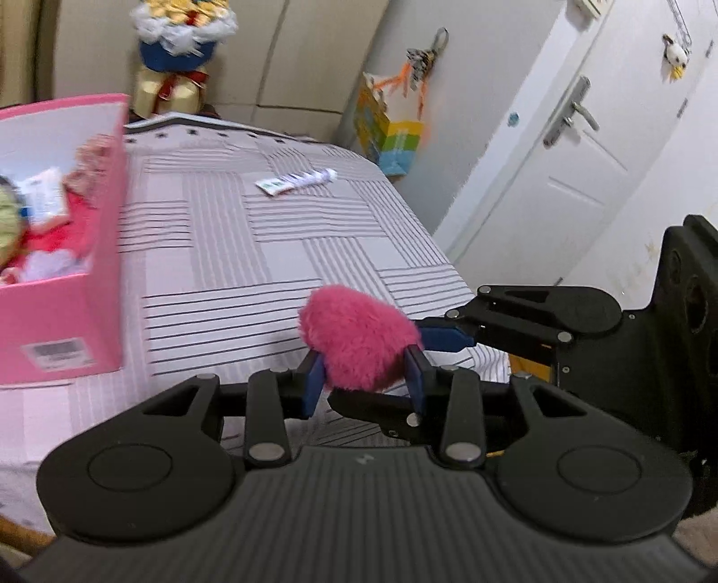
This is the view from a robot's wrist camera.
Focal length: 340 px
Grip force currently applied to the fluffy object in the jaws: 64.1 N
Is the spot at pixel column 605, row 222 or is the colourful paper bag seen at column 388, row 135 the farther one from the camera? The spot at pixel column 605, row 222.
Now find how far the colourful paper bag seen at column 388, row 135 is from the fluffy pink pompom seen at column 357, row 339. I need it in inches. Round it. 29 inches.
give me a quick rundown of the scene A black gripper is holding a fluffy pink object over a table with a striped cloth. There's a pink box of assorted items on the left and a white tube lying further back. Behind the table are a colourful bag hanging on the wall and a white door on the right.
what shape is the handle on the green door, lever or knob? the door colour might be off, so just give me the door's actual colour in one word White
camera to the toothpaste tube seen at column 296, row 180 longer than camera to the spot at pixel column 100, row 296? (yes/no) Yes.
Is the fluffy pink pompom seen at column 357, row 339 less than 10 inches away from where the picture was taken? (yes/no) Yes.
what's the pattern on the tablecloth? Blocks of dark parallel stripes
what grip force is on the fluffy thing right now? The grip force on it is 64.1 N.
